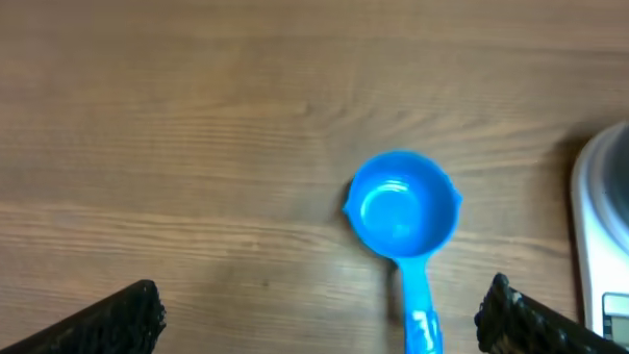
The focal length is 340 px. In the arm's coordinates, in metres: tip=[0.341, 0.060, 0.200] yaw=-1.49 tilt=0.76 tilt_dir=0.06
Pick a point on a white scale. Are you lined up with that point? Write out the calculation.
White scale: at (615, 261)
Going straight down, the gripper lands at: (321, 290)
Gap right in the image ≈ 0.246 m
Gap up in the image ≈ 0.024 m
Image right, in the arm's axes = (cos(yaw), sin(yaw)) = (cos(-1.49), sin(-1.49)) = (0.081, -0.997)
Image up, in the arm's axes = (-sin(yaw), cos(yaw)) = (0.997, 0.081)
Move = gap right × image right + gap up × image up = 0.246 × (0.081, -0.997) + 0.024 × (0.997, 0.081) = (0.044, -0.243) m
Target = tip + move = (0.341, 0.060) + (0.044, -0.243) = (0.385, -0.183) m
Length of the move = √(0.044² + (-0.243)²) = 0.247 m
Lined up (within 0.02 m)? 0.247 ≥ 0.02, so no
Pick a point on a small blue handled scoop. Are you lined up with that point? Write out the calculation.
Small blue handled scoop: at (403, 201)
Going straight down, the gripper lands at: (321, 290)
Gap right in the image ≈ 0.074 m
Gap up in the image ≈ 0.078 m
Image right, in the arm's axes = (cos(yaw), sin(yaw)) = (cos(-1.49), sin(-1.49)) = (0.081, -0.997)
Image up, in the arm's axes = (-sin(yaw), cos(yaw)) = (0.997, 0.081)
Move = gap right × image right + gap up × image up = 0.074 × (0.081, -0.997) + 0.078 × (0.997, 0.081) = (0.084, -0.067) m
Target = tip + move = (0.341, 0.060) + (0.084, -0.067) = (0.425, -0.007) m
Length of the move = √(0.084² + (-0.067)²) = 0.107 m
Lined up (within 0.02 m)? 0.107 ≥ 0.02, so no
